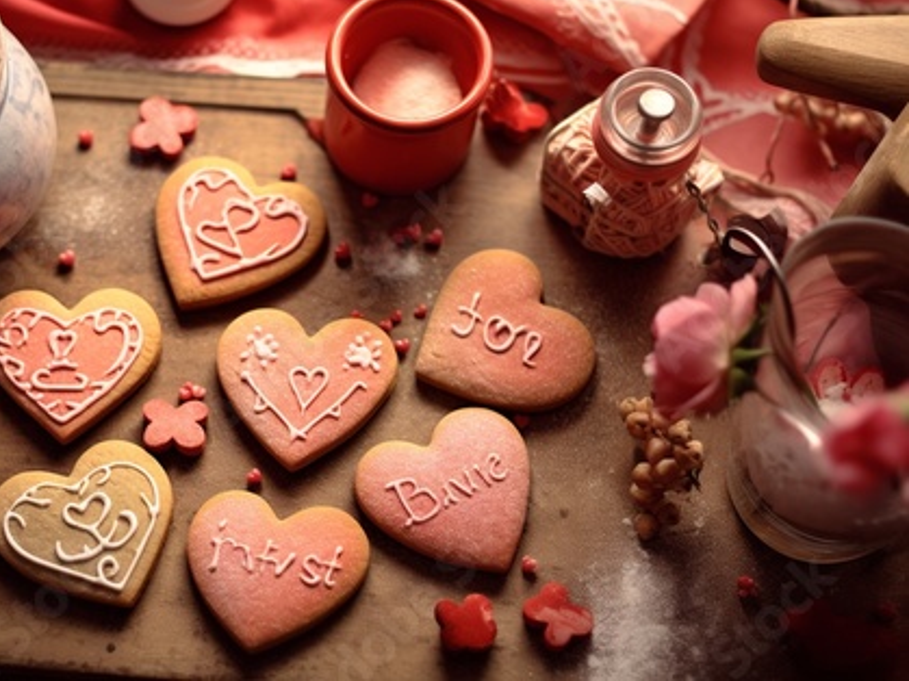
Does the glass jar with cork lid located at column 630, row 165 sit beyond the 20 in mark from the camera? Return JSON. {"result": true}
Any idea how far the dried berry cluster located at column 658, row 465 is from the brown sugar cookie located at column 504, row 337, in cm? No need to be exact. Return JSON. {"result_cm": 8}
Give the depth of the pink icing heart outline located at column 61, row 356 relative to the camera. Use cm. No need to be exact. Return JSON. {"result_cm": 76}
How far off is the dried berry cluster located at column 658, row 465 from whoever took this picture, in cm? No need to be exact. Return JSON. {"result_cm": 73}
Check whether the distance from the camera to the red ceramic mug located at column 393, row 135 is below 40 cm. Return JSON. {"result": false}
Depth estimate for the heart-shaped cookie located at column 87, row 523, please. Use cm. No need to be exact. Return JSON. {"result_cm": 73}
